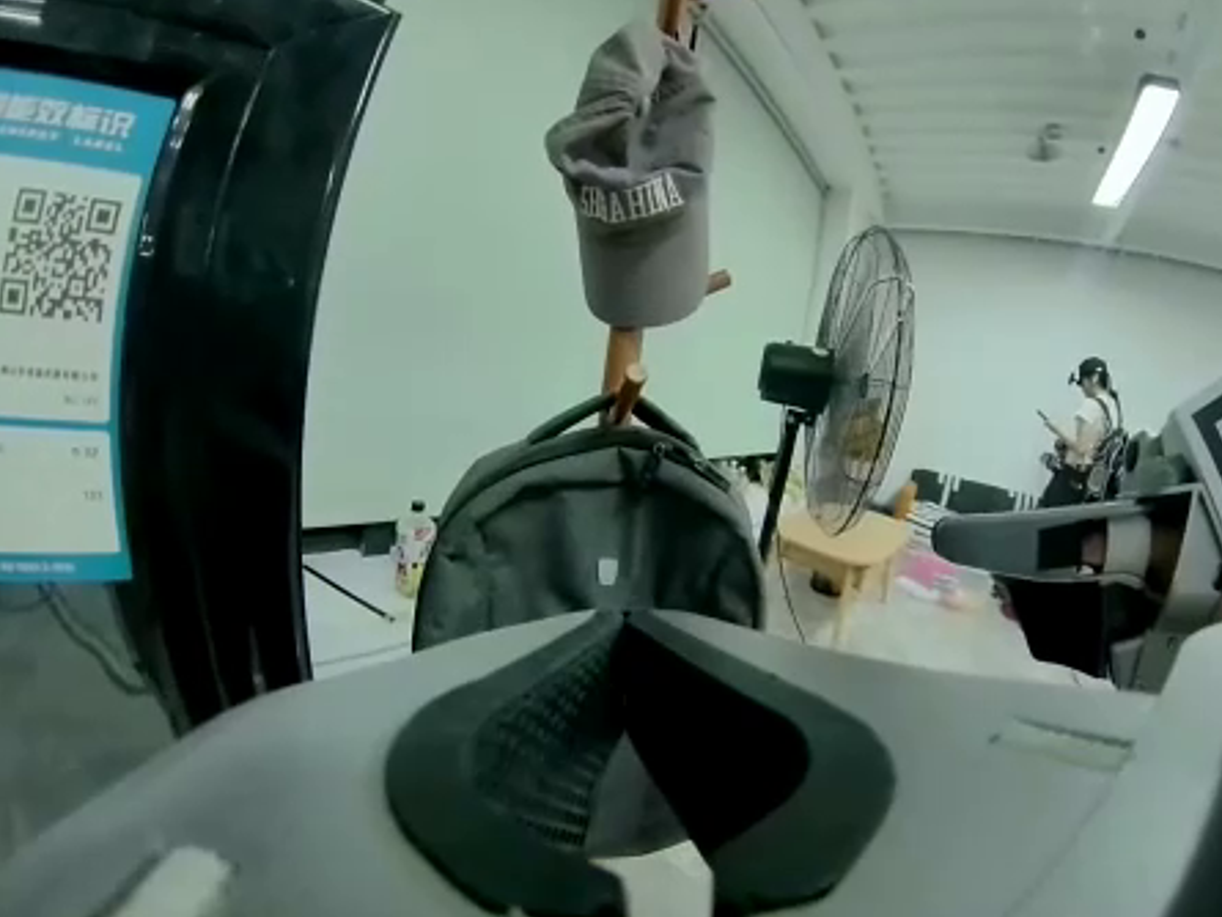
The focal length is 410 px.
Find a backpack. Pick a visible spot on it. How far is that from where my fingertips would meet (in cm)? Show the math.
Where the fingertips would meet: pixel (642, 605), depth ≈ 11.0 cm
Backpack: pixel (564, 520), depth ≈ 33.2 cm
Ahead = object depth - fingertip depth = 33.2 - 11.0 = 22.2 cm
Right of the fingertips ≈ -4.9 cm
Down from the fingertips ≈ 3.3 cm
Total distance = sqrt(ahead^2 + right^2 + down^2) = sqrt(22.2^2 + (-4.9)^2 + 3.3^2) = 23.0 cm
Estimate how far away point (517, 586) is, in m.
0.32
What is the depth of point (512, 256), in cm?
105.6
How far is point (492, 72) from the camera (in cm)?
88.0
